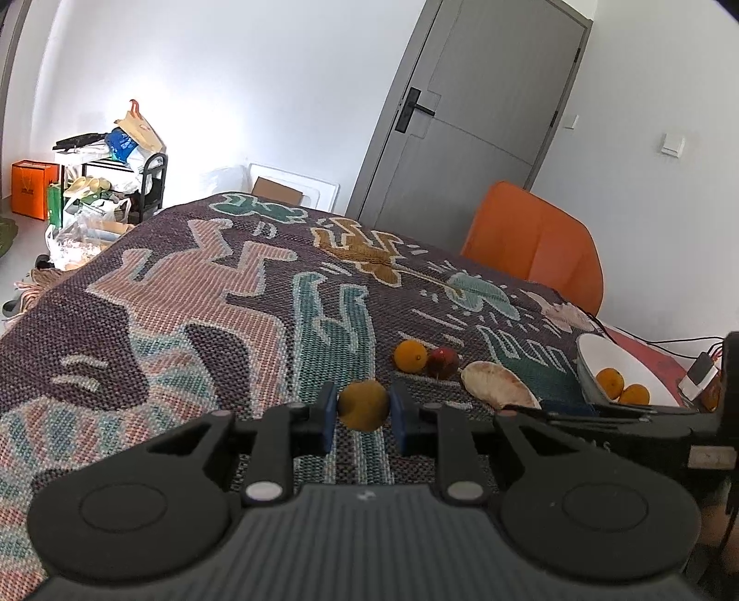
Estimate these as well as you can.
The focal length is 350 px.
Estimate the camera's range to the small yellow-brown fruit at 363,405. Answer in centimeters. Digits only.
13.0
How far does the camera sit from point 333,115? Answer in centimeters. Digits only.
144.4
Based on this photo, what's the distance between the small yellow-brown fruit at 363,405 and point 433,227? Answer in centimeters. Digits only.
173.5
